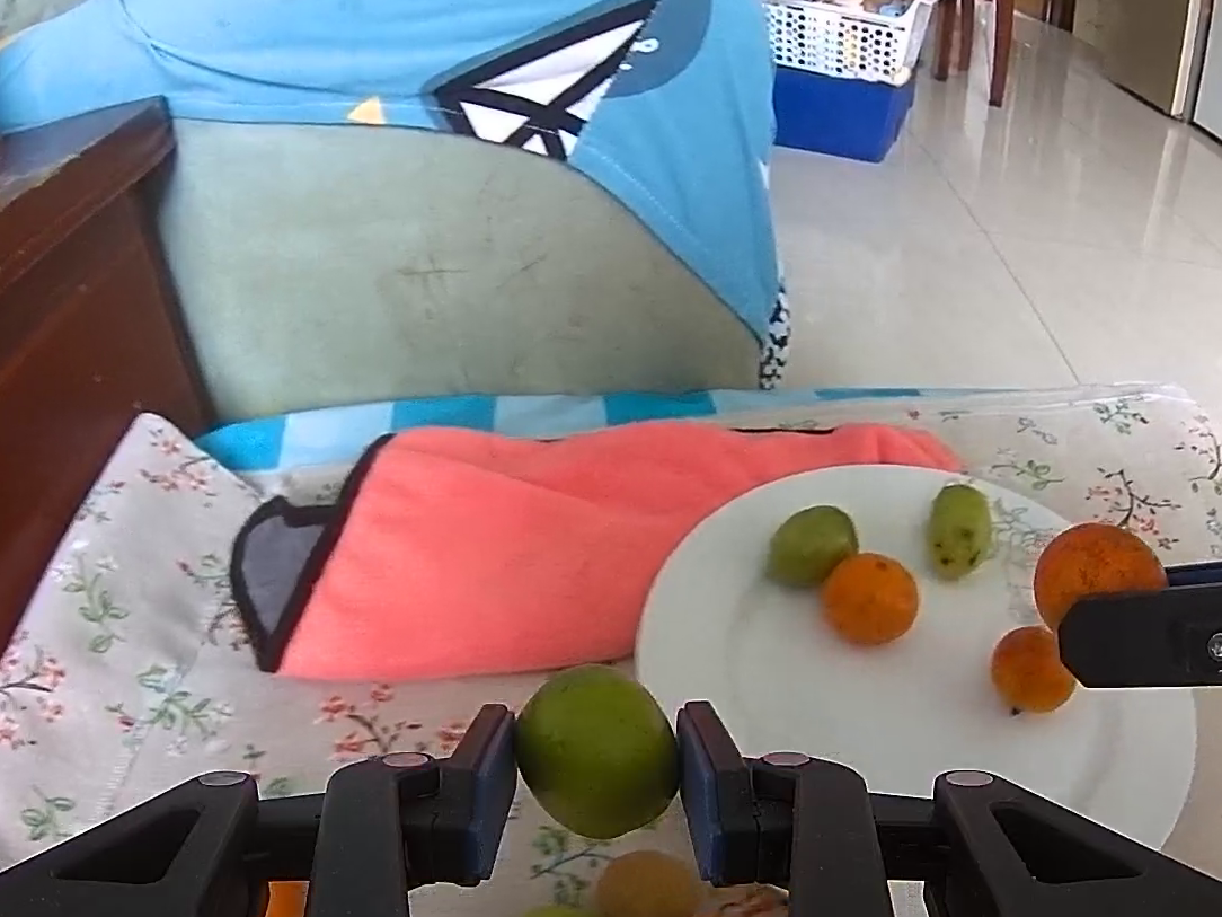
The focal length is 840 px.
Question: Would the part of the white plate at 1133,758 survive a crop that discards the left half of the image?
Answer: yes

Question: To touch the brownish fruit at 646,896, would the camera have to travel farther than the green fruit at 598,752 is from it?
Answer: yes

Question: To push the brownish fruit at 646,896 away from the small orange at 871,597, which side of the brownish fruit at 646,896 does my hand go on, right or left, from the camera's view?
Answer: right

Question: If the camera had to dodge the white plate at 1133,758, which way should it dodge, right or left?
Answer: left

